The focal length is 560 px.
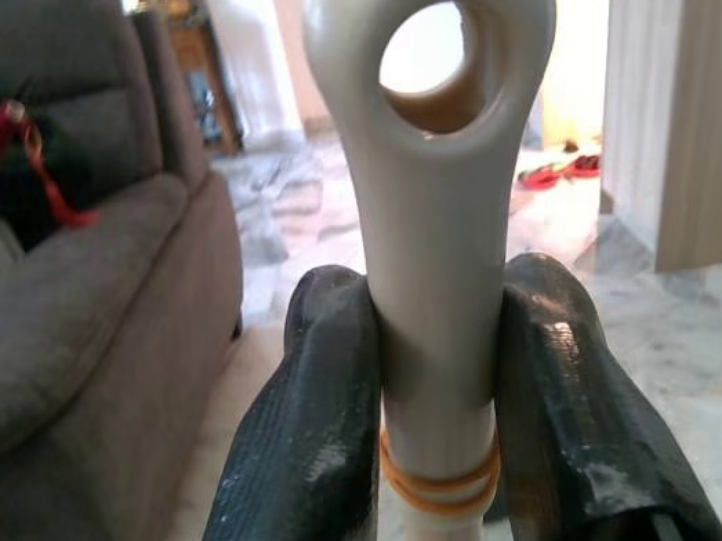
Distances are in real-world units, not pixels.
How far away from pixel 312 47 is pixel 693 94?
141.1cm

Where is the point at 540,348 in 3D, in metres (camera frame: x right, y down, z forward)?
(0.023, 0.010, 0.072)

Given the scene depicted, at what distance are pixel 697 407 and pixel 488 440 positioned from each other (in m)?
1.16

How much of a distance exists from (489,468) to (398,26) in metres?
0.08

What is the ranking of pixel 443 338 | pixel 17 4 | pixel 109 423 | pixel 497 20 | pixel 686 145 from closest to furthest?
pixel 497 20, pixel 443 338, pixel 109 423, pixel 17 4, pixel 686 145

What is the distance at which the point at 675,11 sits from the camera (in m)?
1.20

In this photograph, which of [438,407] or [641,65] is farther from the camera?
[641,65]

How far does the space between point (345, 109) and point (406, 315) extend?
30 millimetres

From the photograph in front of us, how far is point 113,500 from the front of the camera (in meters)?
0.83

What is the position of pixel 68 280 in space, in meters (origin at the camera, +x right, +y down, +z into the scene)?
(-0.419, 0.015, 0.837)

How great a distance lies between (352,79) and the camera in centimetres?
6.3

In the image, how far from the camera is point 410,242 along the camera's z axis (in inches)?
2.86

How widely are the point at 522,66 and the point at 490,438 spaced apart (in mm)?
66

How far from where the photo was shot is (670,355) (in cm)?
118.3

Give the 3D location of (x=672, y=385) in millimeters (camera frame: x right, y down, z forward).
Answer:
(633, 234, 1109)

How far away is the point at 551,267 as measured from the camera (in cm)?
9.4

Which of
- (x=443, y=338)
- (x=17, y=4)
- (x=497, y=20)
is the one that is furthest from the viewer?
(x=17, y=4)

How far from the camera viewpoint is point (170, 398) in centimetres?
94.5

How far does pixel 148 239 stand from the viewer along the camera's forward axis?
3.124ft

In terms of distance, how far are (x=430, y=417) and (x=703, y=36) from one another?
1.37m

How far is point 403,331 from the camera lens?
0.08 m

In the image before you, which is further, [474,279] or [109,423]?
[109,423]

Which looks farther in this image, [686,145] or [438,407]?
[686,145]
